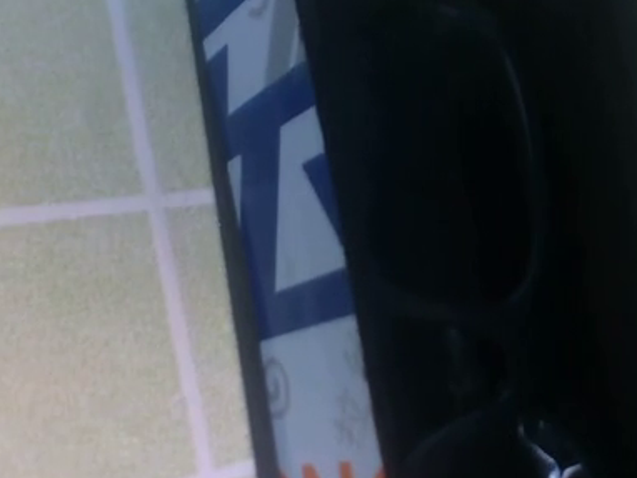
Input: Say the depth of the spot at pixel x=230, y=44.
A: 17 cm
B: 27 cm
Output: A
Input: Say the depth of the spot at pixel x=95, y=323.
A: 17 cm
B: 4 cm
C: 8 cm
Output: A
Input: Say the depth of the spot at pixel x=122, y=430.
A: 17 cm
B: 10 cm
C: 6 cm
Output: A
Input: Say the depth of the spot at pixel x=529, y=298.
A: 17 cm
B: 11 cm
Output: A
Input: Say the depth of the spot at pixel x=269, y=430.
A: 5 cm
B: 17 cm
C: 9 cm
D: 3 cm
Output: B
